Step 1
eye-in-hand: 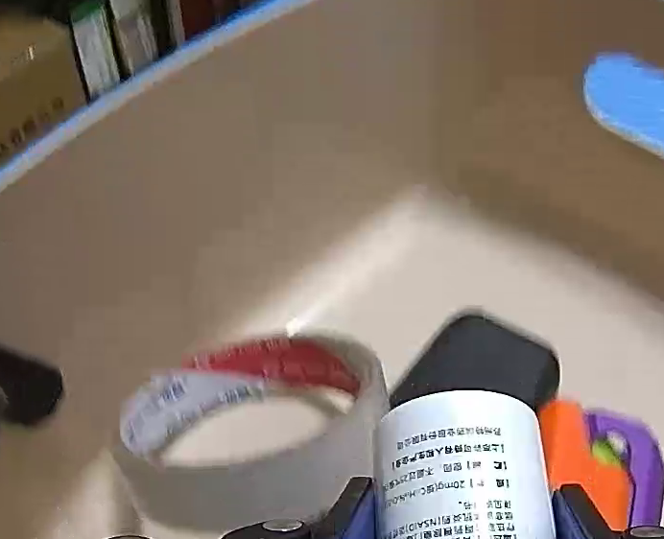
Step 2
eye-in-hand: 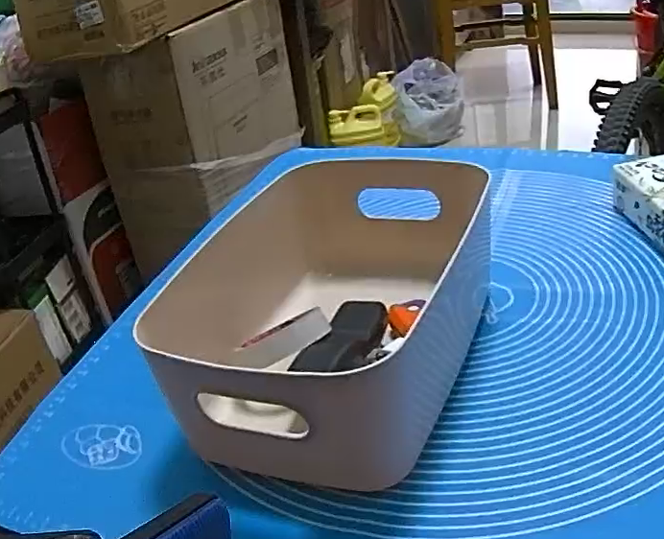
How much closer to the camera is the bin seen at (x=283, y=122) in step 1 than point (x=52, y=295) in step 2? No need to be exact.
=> 1168 millimetres
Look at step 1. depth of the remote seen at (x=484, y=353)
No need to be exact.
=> ~243 millimetres
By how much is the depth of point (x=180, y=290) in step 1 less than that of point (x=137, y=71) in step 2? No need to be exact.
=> 1043 millimetres
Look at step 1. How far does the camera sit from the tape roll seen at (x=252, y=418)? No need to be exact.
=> ~248 millimetres
